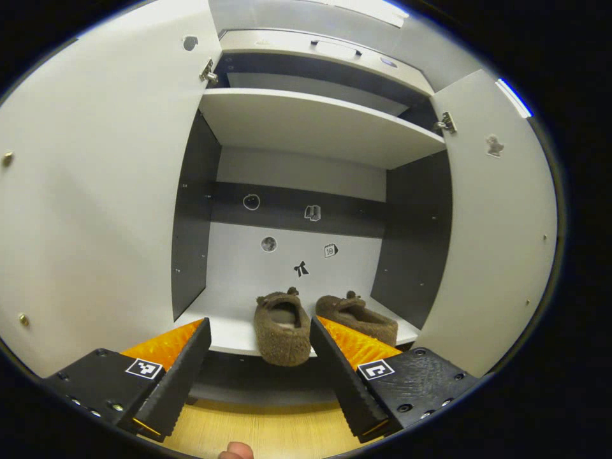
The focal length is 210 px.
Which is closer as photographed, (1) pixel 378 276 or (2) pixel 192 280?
(2) pixel 192 280

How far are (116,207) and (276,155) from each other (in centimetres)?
46.1

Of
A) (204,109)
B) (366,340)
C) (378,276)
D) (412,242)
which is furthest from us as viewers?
(378,276)

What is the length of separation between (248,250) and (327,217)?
0.788 feet

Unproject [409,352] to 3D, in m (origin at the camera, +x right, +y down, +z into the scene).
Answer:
(0.060, 0.073, 0.081)

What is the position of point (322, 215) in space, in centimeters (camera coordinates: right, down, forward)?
(4.6, -4.5, 56.3)

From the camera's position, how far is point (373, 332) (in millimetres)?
238

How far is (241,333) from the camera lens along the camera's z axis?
30.2 centimetres

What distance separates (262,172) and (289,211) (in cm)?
14.0

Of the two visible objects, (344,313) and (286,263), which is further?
(286,263)

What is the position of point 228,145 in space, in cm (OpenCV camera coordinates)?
(-20.7, -27.1, 49.9)

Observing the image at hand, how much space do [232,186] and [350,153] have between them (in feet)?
1.104

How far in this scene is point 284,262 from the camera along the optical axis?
1.815ft

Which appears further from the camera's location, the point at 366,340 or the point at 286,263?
the point at 286,263

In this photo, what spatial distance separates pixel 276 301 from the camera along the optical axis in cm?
31.2

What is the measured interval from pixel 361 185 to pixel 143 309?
60.5cm

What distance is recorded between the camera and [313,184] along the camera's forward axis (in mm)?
552

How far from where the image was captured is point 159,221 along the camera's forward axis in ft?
0.699

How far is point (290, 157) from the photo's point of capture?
1.750 ft

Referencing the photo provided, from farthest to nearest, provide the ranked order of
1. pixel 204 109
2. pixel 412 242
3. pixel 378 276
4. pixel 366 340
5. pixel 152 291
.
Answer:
pixel 378 276 > pixel 412 242 > pixel 204 109 > pixel 152 291 > pixel 366 340

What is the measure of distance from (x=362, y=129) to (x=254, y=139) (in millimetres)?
269

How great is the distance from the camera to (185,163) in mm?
283

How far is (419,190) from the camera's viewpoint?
0.432m
